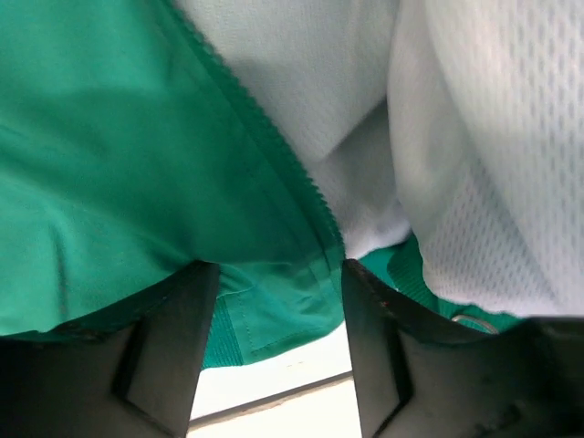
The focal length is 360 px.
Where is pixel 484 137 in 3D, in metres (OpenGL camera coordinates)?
(0.046, 0.020, -0.085)

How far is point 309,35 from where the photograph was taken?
0.098 m

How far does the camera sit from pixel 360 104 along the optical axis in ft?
0.367

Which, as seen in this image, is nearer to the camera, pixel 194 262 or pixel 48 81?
pixel 48 81

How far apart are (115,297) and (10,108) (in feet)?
0.223

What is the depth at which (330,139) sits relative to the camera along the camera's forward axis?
0.387ft

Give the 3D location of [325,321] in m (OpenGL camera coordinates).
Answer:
(0.015, -0.044, -0.160)

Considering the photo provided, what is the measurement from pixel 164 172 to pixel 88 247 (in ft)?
0.126

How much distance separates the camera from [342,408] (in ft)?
0.924

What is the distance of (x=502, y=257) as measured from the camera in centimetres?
9.9

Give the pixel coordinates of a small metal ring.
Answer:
[474, 321]

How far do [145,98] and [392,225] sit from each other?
111 mm

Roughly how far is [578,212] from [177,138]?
104 millimetres

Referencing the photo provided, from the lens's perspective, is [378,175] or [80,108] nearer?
[80,108]

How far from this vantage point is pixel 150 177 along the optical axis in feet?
0.355

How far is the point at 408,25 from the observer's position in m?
0.092

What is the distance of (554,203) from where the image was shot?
8.3 centimetres

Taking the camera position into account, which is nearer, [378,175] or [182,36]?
[182,36]
